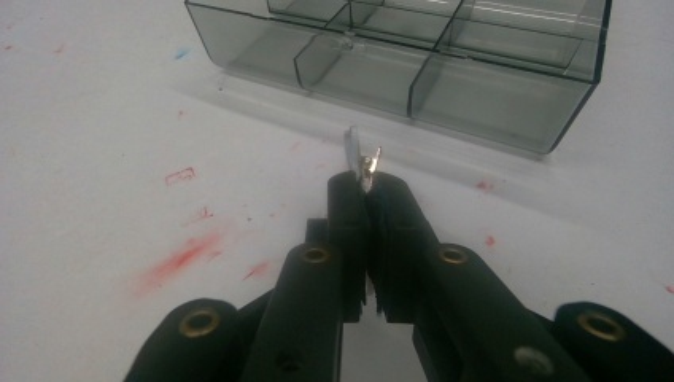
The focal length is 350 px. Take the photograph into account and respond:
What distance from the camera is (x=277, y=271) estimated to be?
0.13 m

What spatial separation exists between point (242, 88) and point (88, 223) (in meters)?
0.10

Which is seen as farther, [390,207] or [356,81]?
[356,81]

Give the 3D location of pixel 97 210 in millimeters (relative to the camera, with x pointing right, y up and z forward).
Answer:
(-109, -9, 156)

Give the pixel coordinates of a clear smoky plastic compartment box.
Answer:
(412, 64)

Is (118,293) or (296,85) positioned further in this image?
(296,85)

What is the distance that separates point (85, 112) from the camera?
0.652ft

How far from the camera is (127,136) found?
18.4 centimetres

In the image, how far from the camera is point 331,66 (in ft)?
0.58

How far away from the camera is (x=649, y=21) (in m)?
0.20

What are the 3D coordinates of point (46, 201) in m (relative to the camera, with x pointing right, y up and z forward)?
(-0.137, -0.005, 0.162)

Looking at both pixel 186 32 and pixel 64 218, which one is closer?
pixel 64 218

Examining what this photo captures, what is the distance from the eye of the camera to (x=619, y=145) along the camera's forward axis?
0.501 feet

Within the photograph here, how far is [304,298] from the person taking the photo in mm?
61

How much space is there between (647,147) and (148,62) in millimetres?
276

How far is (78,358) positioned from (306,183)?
104 millimetres

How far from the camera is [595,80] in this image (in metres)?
0.11

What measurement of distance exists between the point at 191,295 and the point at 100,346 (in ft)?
0.11
